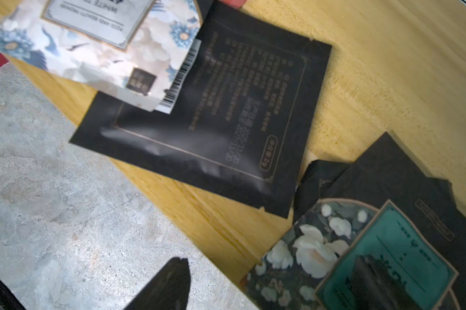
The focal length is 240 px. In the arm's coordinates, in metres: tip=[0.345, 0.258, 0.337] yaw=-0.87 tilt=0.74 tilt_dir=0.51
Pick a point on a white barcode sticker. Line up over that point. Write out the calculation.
White barcode sticker: at (168, 102)
Spot straight below the gripper: (267, 269)
Offset right in the image ≈ -0.044 m
Offset up in the image ≈ 0.062 m
Image right, in the arm's axes = (cos(yaw), sin(yaw)) = (cos(-0.87), sin(-0.87)) = (0.645, -0.764)
Image up, in the arm's axes = (-sin(yaw), cos(yaw)) = (0.764, 0.645)
Move = offset right × image right + offset up × image up = -0.044 × (0.645, -0.764) + 0.062 × (0.764, 0.645) = (0.019, 0.074) m
New position = tip + move = (0.345, 0.258) + (0.019, 0.074) = (0.364, 0.332) m
Length of the move = √(0.019² + 0.074²) = 0.076 m
Lined up before moving (within 0.02 m)? 0.076 ≥ 0.02, so no
